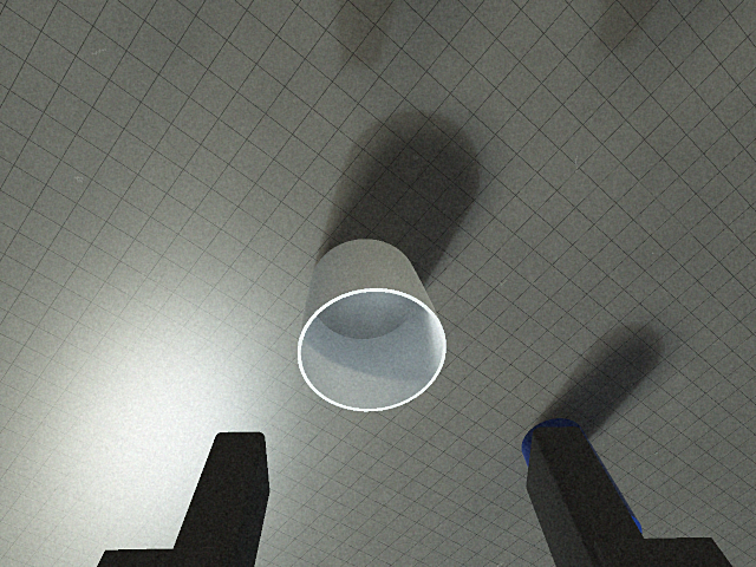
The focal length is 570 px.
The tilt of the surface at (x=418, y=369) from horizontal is 87 deg.
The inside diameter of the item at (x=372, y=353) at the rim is 47 millimetres.
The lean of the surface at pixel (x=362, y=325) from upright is 90 deg.
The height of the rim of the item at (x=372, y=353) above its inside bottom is 40 millimetres.
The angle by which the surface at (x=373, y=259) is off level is 86 deg.
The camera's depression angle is 61 deg.
